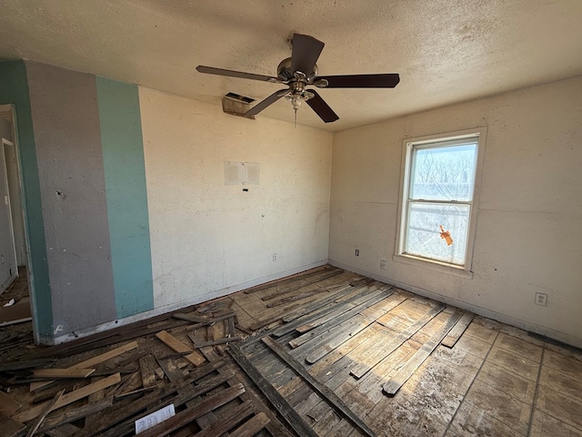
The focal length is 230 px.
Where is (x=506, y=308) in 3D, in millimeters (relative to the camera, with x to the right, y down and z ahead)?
(2406, 998, 2559)

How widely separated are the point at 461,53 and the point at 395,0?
2.81 ft

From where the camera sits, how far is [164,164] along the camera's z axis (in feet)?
8.44

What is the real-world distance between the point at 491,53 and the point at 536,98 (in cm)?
107

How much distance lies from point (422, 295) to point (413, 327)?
0.89 meters

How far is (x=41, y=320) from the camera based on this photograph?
2.12 m

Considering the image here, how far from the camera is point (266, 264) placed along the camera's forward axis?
363 cm

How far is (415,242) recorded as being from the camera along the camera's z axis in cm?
336

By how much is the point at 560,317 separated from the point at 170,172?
430 cm

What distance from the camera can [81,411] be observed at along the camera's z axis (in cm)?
152

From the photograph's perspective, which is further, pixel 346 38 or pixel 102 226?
pixel 102 226

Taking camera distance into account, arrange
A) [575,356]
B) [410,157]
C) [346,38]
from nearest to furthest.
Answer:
[346,38]
[575,356]
[410,157]

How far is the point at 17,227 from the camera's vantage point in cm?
384

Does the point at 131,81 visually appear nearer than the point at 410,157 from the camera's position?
Yes

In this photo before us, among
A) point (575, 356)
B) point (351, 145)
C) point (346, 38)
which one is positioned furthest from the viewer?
point (351, 145)

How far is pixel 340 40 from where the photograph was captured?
5.32ft

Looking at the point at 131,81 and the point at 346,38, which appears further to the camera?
the point at 131,81

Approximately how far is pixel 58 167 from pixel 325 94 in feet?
8.70

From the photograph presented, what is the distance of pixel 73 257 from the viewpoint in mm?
2164

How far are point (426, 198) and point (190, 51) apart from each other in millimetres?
3177

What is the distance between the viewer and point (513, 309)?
2.52 m

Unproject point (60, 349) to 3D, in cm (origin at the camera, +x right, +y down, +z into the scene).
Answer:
(-208, 118, 207)

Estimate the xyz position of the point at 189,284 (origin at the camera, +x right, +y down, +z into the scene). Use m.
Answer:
(-1.27, 0.83, 2.89)
